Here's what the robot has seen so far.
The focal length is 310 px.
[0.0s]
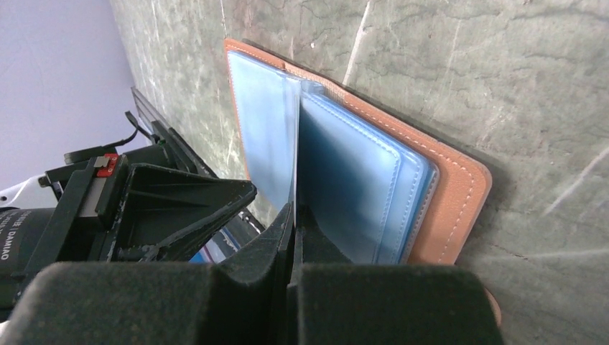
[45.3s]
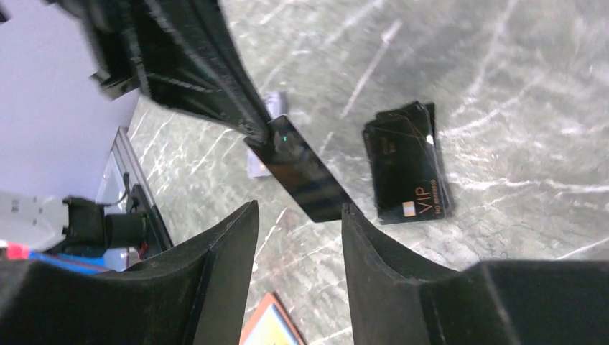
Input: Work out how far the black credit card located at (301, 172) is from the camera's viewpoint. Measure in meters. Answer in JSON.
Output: {"answer_m": 0.202}
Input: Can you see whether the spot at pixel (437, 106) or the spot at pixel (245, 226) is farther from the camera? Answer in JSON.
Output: {"answer": "spot at pixel (437, 106)"}
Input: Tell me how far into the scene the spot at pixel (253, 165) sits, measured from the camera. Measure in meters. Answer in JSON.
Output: {"answer_m": 0.369}
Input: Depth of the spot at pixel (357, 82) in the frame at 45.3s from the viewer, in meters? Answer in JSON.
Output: {"answer_m": 0.296}
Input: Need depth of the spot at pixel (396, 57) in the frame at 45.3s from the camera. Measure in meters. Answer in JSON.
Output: {"answer_m": 0.271}
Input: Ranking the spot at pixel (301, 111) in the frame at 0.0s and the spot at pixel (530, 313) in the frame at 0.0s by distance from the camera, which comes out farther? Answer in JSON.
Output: {"answer": "spot at pixel (301, 111) in the frame at 0.0s"}
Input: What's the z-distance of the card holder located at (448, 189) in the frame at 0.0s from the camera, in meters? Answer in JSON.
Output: {"answer_m": 0.091}
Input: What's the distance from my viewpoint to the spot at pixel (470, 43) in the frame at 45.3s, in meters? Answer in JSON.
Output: {"answer_m": 0.231}
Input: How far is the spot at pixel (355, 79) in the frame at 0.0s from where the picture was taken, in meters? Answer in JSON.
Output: {"answer_m": 0.117}
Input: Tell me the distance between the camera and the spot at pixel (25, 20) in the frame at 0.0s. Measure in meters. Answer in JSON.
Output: {"answer_m": 0.520}
